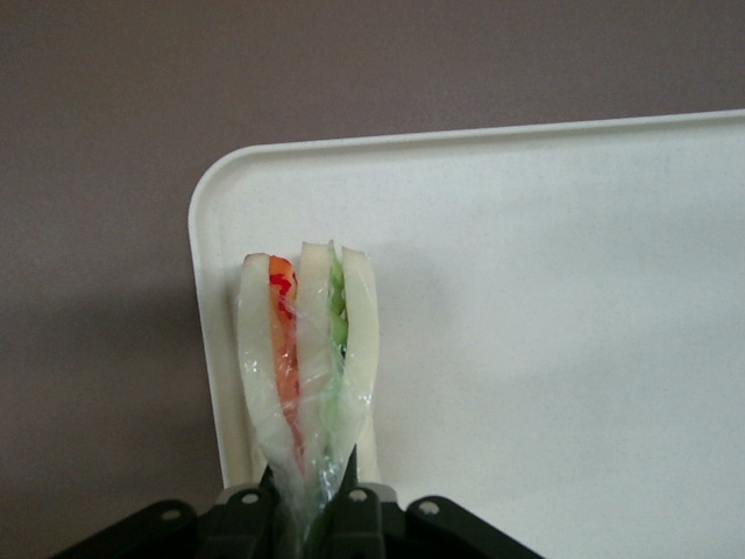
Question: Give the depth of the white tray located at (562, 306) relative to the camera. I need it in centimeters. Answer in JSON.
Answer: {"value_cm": 23.8}

